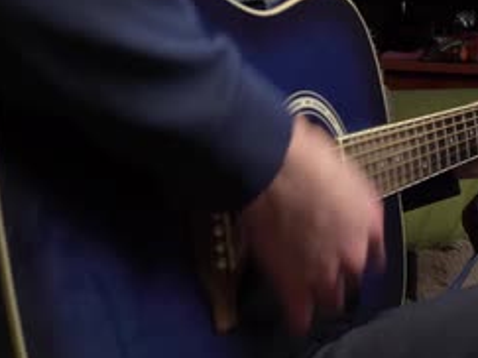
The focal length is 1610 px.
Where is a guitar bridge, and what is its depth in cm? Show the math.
Position in the image: (219, 266)
Opposite edges: (215, 213), (227, 333)
Size in pixels = √((227 - 215)² + (333 - 213)²) = 121 px
Actual size ≈ 14.1 cm
Distance from the camera = focal length × actual size / size in pixels = 1610 × 14.1 / 121 = 187.6 cm
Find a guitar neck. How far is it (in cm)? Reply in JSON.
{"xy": [435, 142], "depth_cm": 235.7}
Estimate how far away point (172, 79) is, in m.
1.693
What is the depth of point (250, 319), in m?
1.933
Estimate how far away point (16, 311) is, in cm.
167.2
